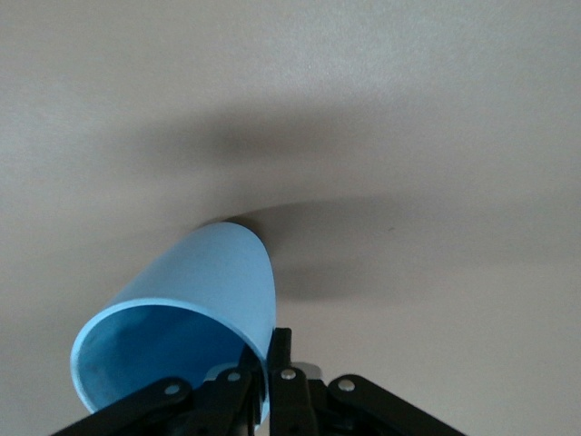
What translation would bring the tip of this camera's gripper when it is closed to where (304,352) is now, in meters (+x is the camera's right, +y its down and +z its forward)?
(0.020, 0.041, 0.102)

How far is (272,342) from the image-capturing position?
5.68 inches

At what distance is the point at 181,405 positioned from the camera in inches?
4.15

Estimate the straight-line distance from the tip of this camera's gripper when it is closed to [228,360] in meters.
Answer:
0.04

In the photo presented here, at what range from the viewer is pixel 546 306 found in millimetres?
241

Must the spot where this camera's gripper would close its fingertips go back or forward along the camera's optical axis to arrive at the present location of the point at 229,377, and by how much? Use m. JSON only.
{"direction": "back", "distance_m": 0.047}

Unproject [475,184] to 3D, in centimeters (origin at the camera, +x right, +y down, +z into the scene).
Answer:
(11.3, -2.1, 21.6)

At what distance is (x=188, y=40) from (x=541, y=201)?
234 millimetres

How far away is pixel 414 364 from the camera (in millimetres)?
263

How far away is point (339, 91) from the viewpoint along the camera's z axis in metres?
0.20

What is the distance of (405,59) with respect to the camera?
19.5cm

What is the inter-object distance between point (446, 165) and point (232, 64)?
0.14 m

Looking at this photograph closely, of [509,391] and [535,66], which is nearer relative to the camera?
[535,66]

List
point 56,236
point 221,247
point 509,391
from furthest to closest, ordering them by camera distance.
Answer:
point 509,391 → point 56,236 → point 221,247

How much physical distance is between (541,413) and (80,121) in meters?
0.39

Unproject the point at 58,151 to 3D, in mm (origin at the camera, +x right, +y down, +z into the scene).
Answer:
(-151, -44, 225)

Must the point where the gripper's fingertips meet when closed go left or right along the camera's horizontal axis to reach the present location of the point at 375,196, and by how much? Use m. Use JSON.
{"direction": "right", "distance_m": 0.063}

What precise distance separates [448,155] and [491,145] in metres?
0.03

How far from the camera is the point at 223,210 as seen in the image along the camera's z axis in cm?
23.2

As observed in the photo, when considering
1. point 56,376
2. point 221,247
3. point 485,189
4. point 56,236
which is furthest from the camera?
point 56,376

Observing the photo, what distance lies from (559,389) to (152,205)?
1.071 ft

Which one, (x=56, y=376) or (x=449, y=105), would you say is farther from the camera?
(x=56, y=376)

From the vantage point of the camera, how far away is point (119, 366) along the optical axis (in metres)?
0.16

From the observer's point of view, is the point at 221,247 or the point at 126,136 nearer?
the point at 221,247

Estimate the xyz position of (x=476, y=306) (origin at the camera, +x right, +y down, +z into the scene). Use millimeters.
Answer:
(128, 61, 244)

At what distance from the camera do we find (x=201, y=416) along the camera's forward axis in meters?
0.09

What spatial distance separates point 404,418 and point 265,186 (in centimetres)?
15.9
